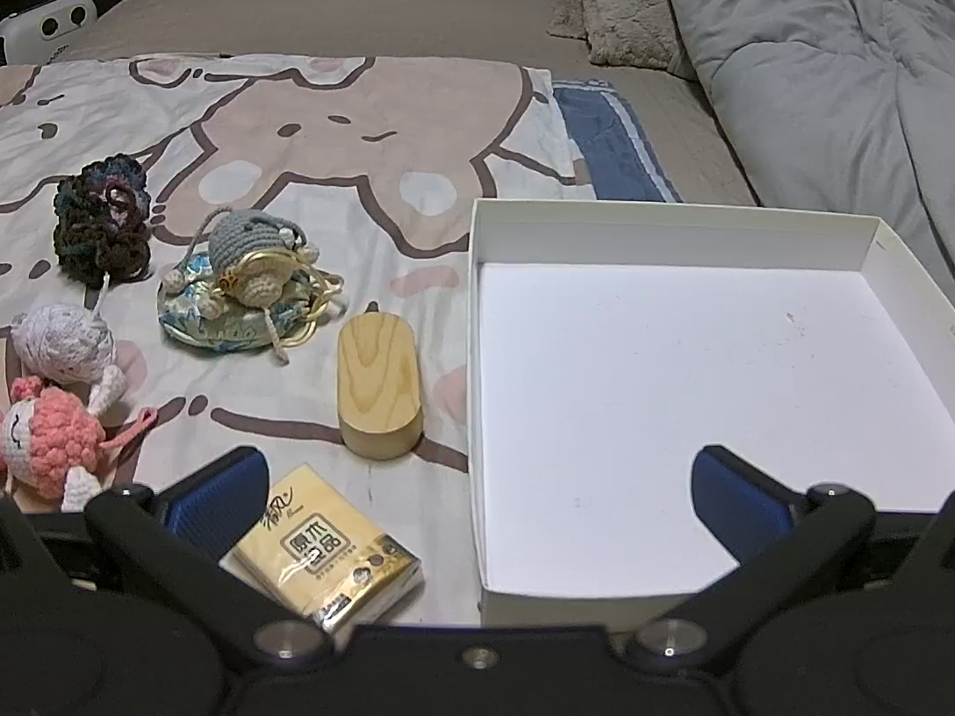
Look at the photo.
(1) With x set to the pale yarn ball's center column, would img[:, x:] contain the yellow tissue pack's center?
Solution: yes
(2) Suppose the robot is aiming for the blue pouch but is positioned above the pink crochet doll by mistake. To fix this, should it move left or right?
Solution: right
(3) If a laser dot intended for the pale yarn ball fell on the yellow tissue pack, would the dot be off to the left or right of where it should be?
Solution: right
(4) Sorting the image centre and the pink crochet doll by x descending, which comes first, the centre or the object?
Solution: the centre
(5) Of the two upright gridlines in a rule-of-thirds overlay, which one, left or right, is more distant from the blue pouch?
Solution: right
